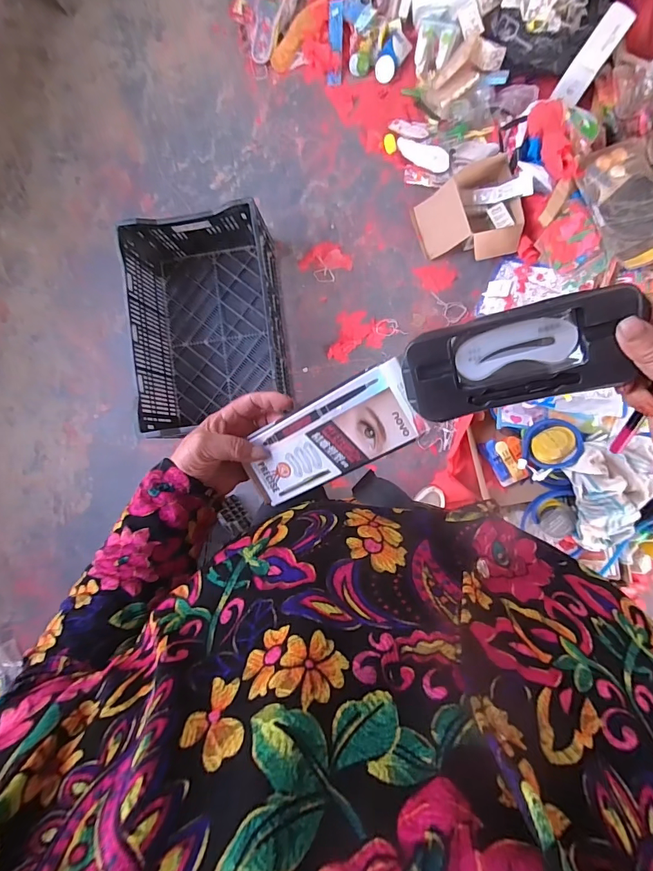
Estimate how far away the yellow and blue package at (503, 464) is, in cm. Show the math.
Opposite edges: (499, 438), (511, 485)
Real span ~ 13.6 cm
Apparent span = sqrt((511 - 499)**2 + (485 - 438)**2) = 49 px
Focal length ~ 410 px
Depth = focal length * real span / apparent span = 410 * 13.6 / 49 = 113.8 cm
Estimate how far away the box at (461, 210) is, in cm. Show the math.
Opposite edges: (412, 211), (523, 211)
Real span ~ 33.0 cm
Apparent span = 523 - 412 = 111 px
Depth = focal length * real span / apparent span = 410 * 33.0 / 111 = 121.9 cm
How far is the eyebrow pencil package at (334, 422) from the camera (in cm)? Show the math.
Opposite edges: (249, 475), (407, 397)
Real span ~ 16.1 cm
Apparent span = sqrt((407 - 249)**2 + (475 - 397)**2) = 176 px
Depth = focal length * real span / apparent span = 410 * 16.1 / 176 = 37.5 cm
